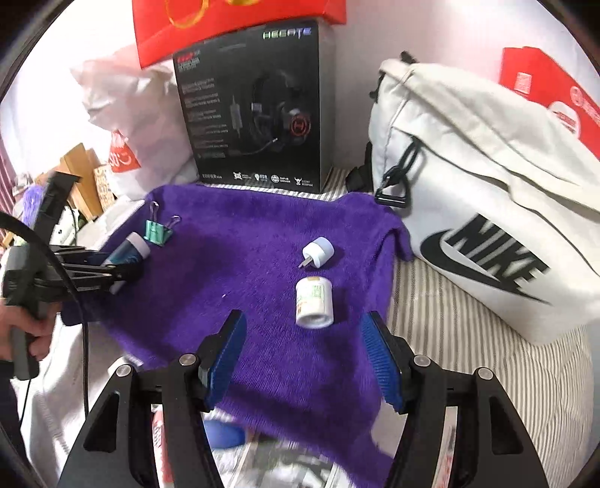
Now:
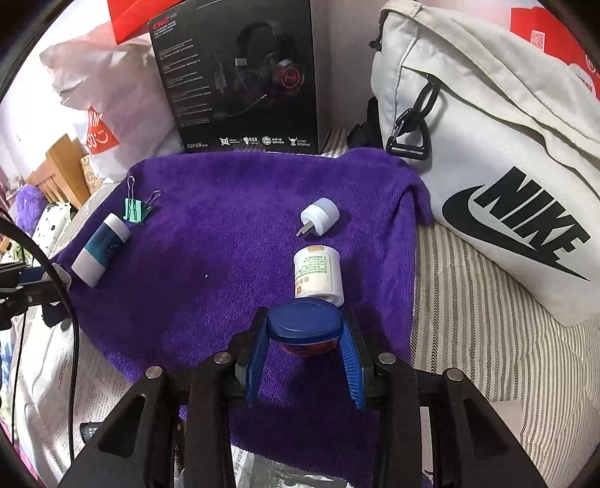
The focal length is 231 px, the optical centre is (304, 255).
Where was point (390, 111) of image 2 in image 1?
[380, 164]
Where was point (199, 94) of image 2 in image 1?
[217, 131]
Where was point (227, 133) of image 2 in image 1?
[240, 168]
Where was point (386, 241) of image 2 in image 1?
[371, 275]
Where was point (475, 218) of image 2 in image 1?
[446, 255]
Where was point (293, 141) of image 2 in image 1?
[298, 181]
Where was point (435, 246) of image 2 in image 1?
[414, 278]
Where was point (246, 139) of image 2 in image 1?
[257, 176]
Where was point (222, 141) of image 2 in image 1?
[235, 175]
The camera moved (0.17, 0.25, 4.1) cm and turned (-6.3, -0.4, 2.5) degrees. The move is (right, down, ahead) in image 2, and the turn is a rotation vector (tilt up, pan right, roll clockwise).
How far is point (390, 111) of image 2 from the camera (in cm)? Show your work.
In image 1: (380, 164)
Lens distortion: too large to triangulate
Depth ≈ 14.9 cm
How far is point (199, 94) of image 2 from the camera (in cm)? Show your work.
In image 1: (217, 131)
Lens distortion: too large to triangulate
Depth ≈ 21.5 cm
